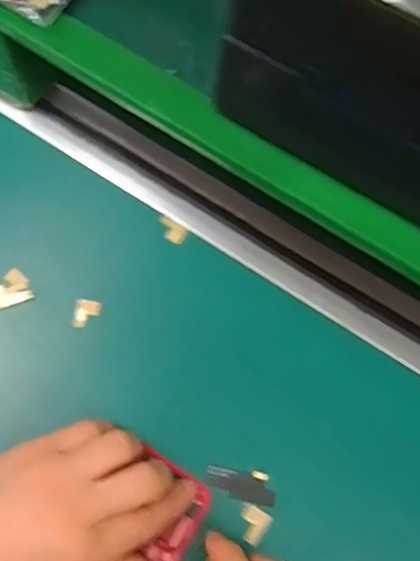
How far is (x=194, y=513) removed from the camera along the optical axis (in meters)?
0.338

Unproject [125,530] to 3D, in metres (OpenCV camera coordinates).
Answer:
(-0.044, 0.122, 0.297)

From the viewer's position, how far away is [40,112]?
1.310 ft

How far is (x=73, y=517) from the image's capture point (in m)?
0.287

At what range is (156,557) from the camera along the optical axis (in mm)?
320

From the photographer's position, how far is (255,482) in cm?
35.0

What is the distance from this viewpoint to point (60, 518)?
0.935 ft

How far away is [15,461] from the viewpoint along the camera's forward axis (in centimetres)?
29.8

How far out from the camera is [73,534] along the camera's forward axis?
0.284 meters

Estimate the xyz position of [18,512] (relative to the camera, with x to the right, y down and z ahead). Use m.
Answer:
(-0.094, 0.112, 0.283)

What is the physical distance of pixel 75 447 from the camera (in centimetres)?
30.3

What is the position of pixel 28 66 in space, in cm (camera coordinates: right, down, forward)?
(-11.4, -13.2, 34.9)
